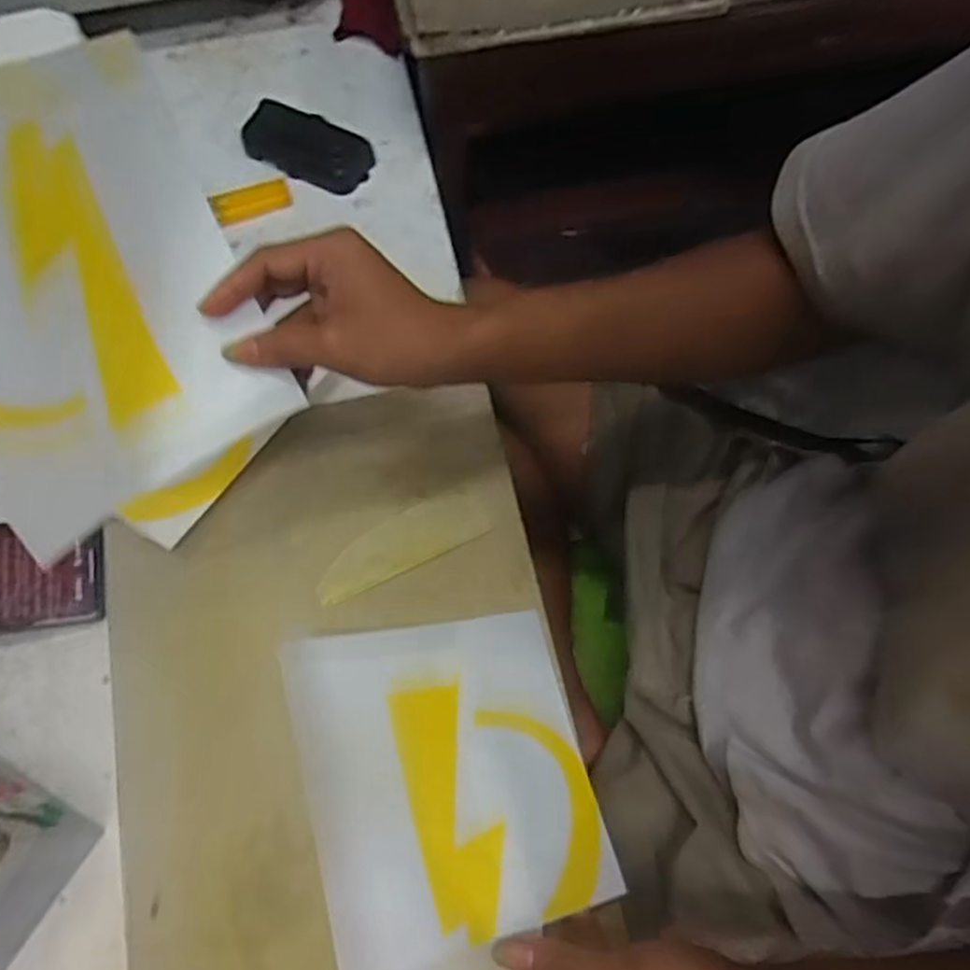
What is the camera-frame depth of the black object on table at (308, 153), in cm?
57.7
